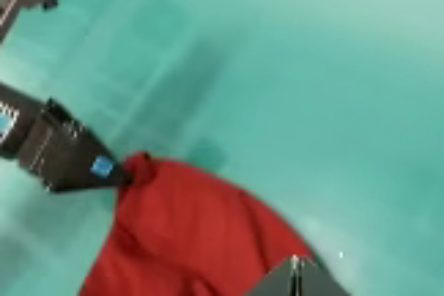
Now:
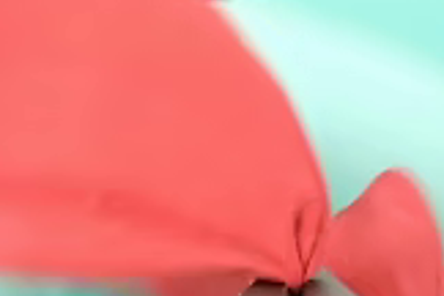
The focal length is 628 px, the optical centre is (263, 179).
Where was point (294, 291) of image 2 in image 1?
on the gripper
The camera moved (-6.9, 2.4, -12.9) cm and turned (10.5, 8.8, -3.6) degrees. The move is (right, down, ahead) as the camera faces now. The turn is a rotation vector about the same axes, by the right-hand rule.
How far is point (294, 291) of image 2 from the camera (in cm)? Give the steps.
Match in image 1: it moves with the camera, so can't triangulate
Depth ≈ 15.0 cm
